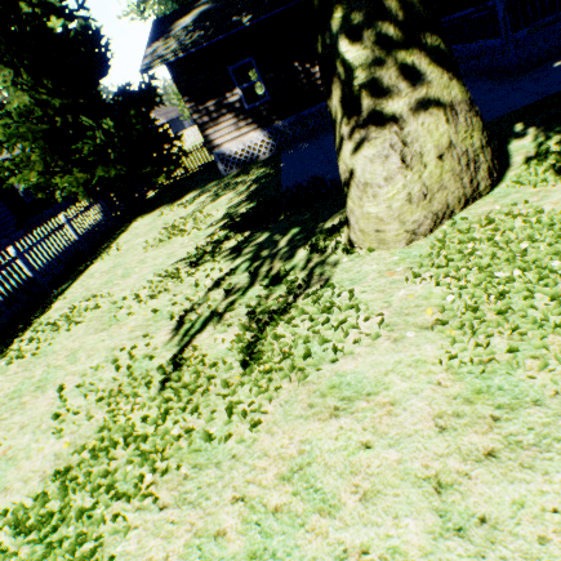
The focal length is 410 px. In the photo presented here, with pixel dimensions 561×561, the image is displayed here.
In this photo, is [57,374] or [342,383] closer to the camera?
[342,383]

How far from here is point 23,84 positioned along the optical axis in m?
14.0

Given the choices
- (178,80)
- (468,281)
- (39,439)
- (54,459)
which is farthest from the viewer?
(178,80)

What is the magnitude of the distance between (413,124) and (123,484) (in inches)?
209

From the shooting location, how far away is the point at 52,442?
5292 millimetres

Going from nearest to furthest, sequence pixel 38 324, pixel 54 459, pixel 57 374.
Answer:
pixel 54 459
pixel 57 374
pixel 38 324

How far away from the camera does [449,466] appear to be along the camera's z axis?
266 cm

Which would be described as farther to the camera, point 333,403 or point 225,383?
point 225,383

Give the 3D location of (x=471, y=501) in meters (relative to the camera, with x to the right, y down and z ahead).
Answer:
(1.18, 1.35, 2.42)

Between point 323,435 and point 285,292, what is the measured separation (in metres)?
2.80

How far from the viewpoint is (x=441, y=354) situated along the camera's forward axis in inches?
140

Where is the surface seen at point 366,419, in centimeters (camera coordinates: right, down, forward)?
(72, 114, 333)

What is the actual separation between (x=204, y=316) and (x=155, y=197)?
51.5ft

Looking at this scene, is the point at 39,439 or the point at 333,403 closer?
the point at 333,403

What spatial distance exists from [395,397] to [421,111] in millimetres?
3882

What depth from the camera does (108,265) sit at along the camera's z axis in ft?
40.5

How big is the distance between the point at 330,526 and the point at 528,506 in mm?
1237

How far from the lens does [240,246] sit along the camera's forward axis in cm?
864

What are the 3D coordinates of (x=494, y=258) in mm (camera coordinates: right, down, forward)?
(2410, -247, 4378)

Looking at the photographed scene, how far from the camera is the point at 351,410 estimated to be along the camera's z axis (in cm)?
349

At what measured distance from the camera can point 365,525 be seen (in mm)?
2613

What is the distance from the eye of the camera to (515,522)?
7.23ft

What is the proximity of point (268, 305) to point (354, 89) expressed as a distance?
312cm
